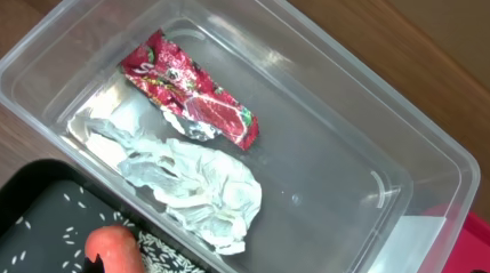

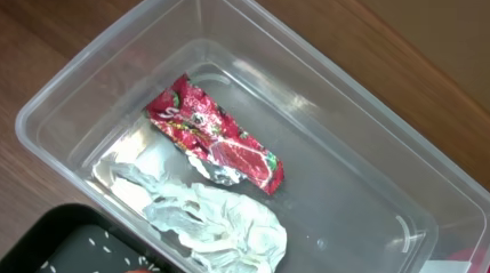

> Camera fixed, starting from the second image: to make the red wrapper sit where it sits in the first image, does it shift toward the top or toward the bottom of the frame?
toward the top
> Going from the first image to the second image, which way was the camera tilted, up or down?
up
